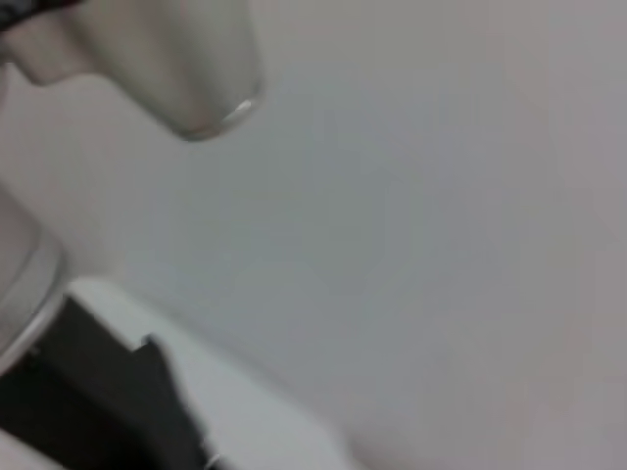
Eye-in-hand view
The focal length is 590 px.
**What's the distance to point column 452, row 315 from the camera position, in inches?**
About 18.2in.

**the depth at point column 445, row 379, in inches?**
About 18.8in.

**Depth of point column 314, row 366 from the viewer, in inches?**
About 22.3in.

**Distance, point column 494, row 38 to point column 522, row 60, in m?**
About 0.024m.

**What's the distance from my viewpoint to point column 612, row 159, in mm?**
About 361mm.

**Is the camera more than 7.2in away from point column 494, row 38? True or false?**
True.

